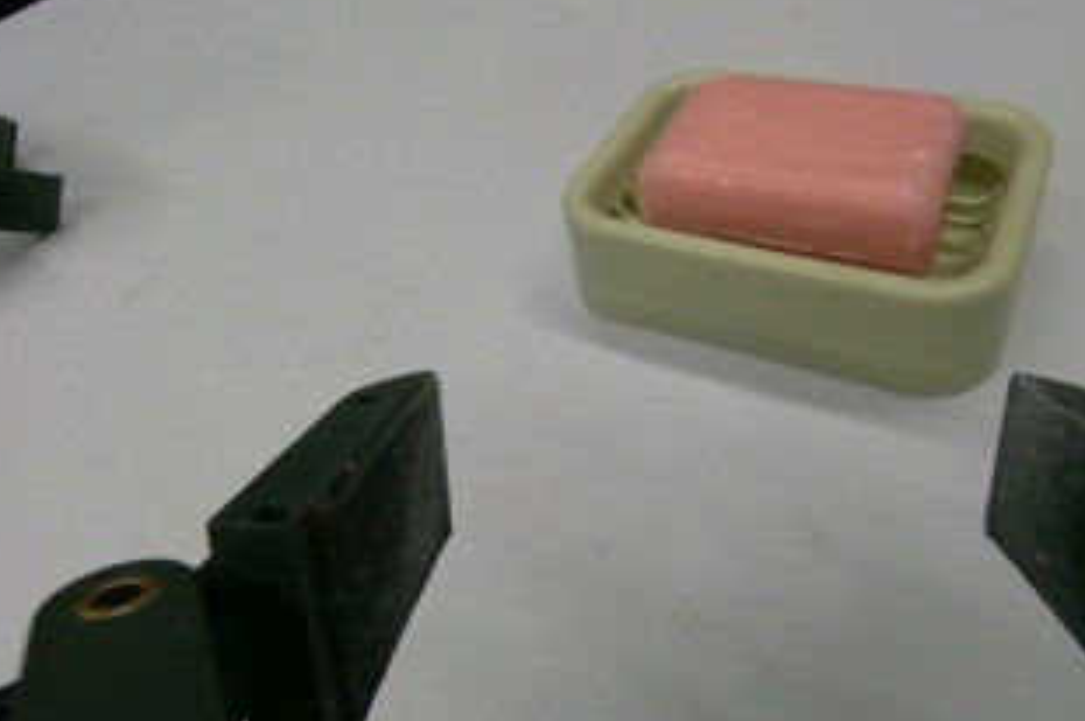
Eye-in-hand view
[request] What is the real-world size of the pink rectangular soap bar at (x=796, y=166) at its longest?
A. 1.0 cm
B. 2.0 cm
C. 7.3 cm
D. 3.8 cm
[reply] C.
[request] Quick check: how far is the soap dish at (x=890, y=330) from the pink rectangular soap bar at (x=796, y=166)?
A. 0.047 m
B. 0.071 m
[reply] A.
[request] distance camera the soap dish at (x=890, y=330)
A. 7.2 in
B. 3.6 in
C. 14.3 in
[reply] A.
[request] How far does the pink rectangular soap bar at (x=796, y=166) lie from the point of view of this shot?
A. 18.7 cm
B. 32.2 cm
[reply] A.
